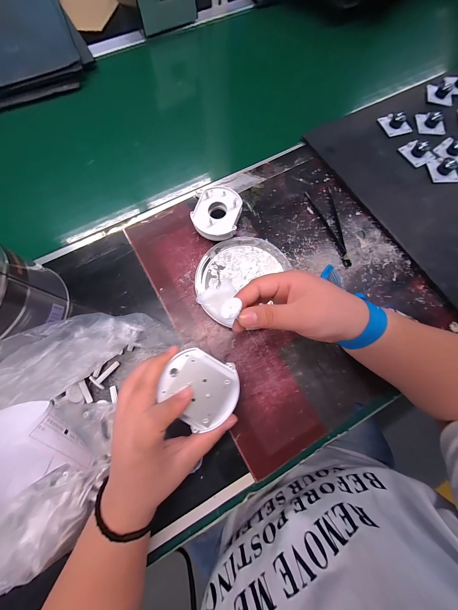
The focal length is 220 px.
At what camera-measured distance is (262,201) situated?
13.35 inches

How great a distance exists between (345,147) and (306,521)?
50.0 centimetres

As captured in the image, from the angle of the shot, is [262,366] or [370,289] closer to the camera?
[262,366]

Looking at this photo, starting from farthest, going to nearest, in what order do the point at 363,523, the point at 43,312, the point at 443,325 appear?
the point at 443,325, the point at 43,312, the point at 363,523

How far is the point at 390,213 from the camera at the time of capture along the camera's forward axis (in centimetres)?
32.9

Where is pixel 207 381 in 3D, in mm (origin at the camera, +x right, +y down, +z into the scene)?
(-18, 64, 183)

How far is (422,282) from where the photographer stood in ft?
0.989

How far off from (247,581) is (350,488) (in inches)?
4.89

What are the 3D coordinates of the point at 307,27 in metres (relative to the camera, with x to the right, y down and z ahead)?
(0.190, -0.671, 0.531)

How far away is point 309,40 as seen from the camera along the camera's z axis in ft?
1.804

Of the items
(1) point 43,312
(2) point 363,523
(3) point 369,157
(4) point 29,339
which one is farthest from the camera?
(3) point 369,157

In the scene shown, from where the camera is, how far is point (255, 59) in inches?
23.97

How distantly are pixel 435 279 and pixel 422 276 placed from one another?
0.047 ft

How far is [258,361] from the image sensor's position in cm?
27.3

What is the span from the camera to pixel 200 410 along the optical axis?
0.177 m

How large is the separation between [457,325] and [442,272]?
0.232ft

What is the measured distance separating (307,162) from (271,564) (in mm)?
500

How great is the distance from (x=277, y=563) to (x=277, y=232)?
0.357m

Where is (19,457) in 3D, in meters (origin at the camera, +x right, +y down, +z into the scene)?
(-0.191, 0.139, 0.200)

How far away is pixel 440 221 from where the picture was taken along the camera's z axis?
1.042 ft

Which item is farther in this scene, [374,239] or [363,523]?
[374,239]

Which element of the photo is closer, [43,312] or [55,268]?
[43,312]

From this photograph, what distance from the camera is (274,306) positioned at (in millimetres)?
183
